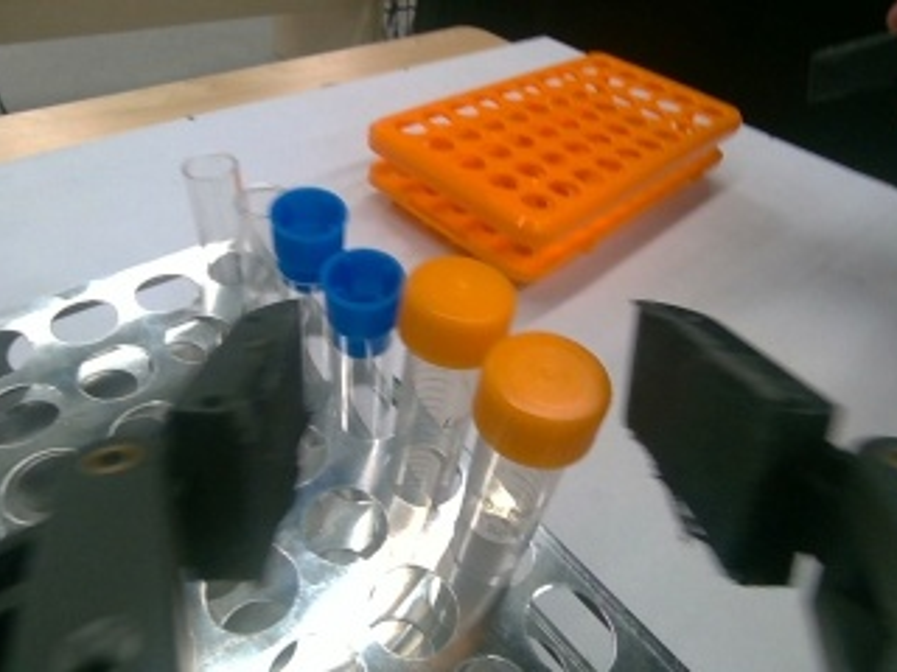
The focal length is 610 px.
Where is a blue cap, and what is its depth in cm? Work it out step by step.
Position in the image: (309, 214)
Edge pixels: (308, 189), (308, 284)
Apparent size = 284 - 189 = 95 px
True size ≈ 2.1 cm
Distance from the camera = focal length * true size / apparent size = 610 * 2.1 / 95 = 13.5 cm
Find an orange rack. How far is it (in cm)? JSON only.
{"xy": [531, 161], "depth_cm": 32.5}
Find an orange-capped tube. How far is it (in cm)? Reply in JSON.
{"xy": [545, 390], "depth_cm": 9.3}
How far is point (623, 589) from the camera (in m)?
0.21
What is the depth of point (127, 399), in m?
0.15
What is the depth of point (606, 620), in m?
0.13
